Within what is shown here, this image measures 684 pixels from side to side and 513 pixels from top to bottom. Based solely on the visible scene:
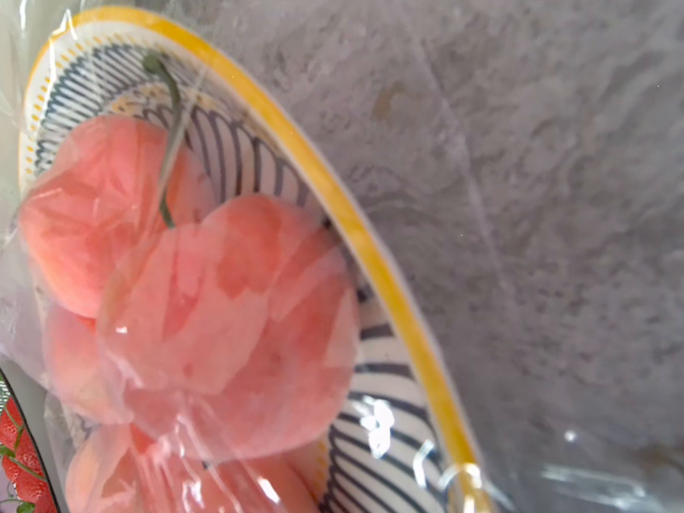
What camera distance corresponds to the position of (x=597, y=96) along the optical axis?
0.081 m

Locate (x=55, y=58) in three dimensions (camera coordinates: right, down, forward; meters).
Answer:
(-0.078, -0.051, 0.119)

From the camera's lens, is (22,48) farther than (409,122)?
Yes

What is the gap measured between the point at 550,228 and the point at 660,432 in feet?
0.110

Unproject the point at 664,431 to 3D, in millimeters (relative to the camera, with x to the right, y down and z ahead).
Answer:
(48, 25, 89)

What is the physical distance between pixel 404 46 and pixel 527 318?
0.170ft

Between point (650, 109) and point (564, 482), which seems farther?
point (564, 482)

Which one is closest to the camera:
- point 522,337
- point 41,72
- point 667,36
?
point 667,36

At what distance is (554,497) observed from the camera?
0.339 ft

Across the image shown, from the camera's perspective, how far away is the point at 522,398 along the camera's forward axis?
10.2 centimetres

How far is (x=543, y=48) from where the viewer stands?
0.273 feet

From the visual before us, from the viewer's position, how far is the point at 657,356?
8.6 centimetres

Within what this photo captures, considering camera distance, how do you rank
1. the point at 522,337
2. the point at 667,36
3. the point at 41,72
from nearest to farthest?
1. the point at 667,36
2. the point at 522,337
3. the point at 41,72

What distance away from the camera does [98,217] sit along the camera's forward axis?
0.360ft

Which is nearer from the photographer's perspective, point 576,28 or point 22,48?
point 576,28

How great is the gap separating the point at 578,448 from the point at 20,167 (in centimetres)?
18.3

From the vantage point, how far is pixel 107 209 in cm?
11.0

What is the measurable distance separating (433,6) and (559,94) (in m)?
0.026

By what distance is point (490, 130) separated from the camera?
9.1cm

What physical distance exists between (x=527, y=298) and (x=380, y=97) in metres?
0.045

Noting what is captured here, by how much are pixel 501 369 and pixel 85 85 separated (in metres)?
0.118

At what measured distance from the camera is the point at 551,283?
9.3cm

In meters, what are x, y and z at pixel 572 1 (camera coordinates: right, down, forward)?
(0.032, -0.035, 0.079)
